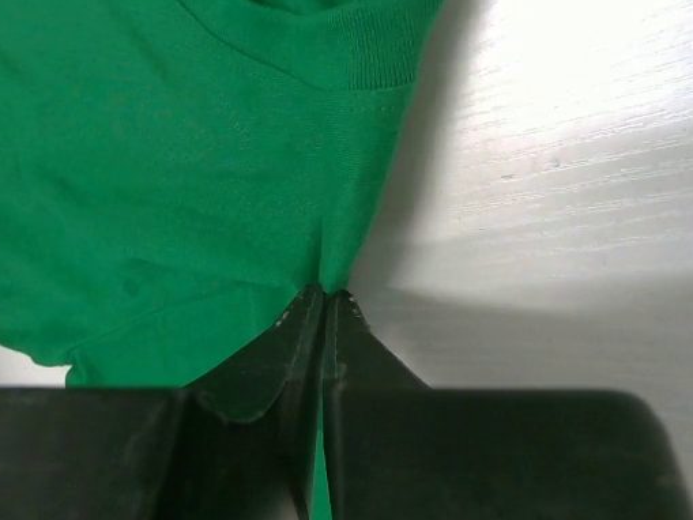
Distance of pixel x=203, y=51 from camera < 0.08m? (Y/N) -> N
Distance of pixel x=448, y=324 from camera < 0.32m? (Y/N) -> Y
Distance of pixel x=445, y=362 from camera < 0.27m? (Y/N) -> Y
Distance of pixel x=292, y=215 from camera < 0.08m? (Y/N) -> N
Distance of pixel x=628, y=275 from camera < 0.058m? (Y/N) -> N
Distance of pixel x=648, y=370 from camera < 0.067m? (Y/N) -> N
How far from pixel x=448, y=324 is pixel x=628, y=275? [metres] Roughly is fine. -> 0.05m
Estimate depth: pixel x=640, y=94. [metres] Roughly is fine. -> 0.11m
